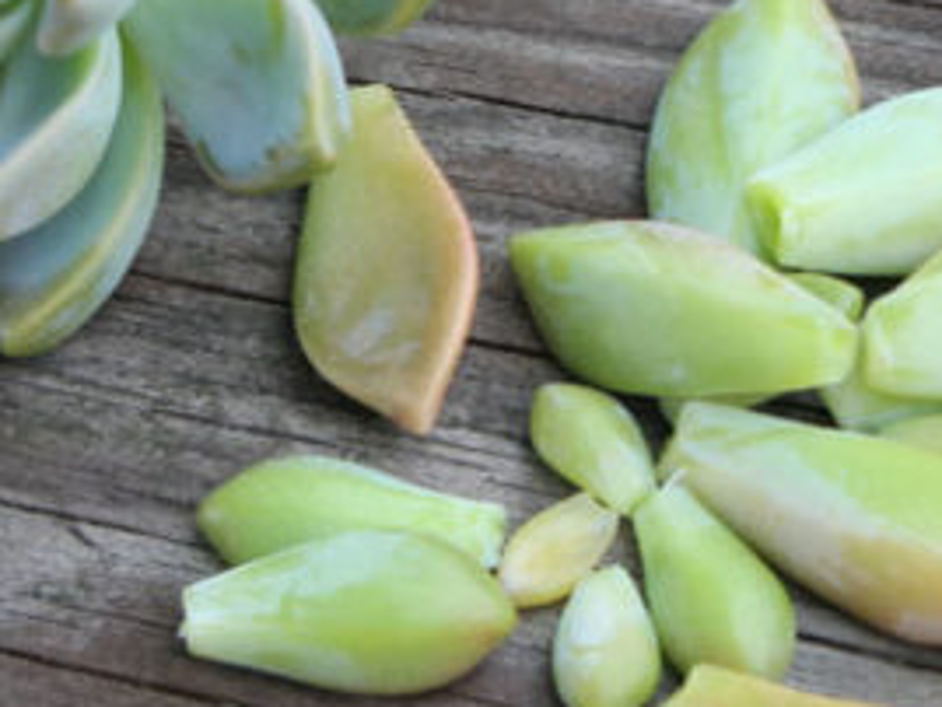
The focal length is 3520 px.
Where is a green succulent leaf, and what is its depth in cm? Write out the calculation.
Location: (82, 232)
Edges: (8, 355), (162, 99)
Span in the image = √((162 - 8)² + (355 - 99)²) = 299 px
True span ≈ 3.6 cm
Depth = focal length · true span / span in the image = 3520 · 3.6 / 299 = 42.4 cm
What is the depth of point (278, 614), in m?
0.410
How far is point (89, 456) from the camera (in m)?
0.433
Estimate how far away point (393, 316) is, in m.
0.434
